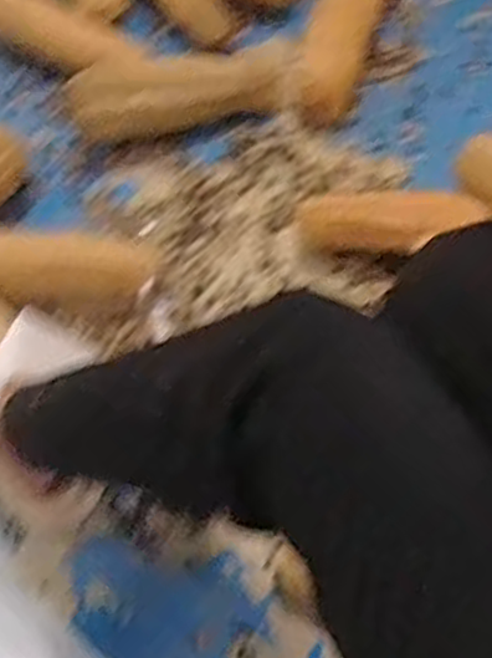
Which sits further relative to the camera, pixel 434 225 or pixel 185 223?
pixel 185 223

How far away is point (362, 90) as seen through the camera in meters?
1.003

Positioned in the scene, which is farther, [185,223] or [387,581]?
[185,223]

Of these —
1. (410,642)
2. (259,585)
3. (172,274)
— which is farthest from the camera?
(172,274)

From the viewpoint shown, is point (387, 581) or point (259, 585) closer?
point (387, 581)

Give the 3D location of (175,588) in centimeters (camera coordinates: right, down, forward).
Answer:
(-6.3, 23.6, 77.4)

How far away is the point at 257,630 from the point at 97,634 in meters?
0.142

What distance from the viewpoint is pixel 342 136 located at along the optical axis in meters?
0.974

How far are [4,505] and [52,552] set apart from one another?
0.061 meters

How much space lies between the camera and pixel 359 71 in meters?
0.995

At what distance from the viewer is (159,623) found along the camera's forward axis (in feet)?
2.506

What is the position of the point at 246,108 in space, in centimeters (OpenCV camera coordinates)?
(0.1, -26.2, 97.8)

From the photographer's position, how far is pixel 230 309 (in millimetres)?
893

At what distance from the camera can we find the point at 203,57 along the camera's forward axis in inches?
37.30

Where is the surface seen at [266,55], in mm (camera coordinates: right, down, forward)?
(25, -337, 1009)

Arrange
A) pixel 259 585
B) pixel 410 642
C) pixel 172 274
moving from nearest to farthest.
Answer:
pixel 410 642, pixel 259 585, pixel 172 274

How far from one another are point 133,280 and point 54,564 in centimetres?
28.8

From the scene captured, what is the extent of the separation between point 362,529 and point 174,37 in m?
0.745

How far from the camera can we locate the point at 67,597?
2.505ft

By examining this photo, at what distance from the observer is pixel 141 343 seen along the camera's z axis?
86.6 cm

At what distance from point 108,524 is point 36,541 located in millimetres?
65

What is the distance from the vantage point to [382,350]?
0.469 metres

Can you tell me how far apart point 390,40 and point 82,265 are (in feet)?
1.584
